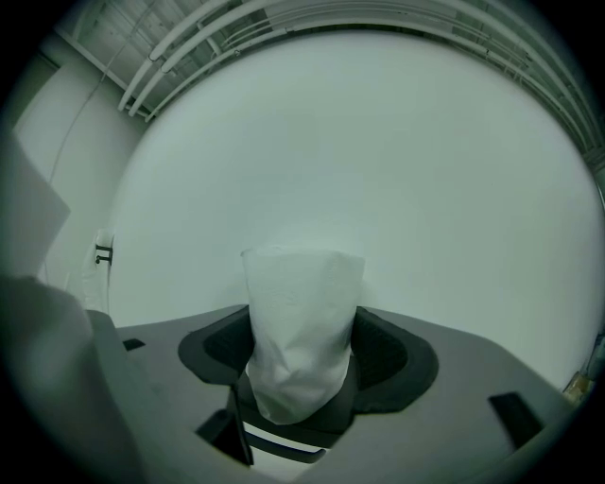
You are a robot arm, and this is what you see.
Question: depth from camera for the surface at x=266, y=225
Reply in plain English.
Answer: It's roughly 18.8cm from the lens.

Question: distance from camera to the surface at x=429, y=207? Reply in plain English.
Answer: It's about 14.0cm away.

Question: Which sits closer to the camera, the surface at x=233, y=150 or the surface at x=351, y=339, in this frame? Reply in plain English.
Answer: the surface at x=351, y=339

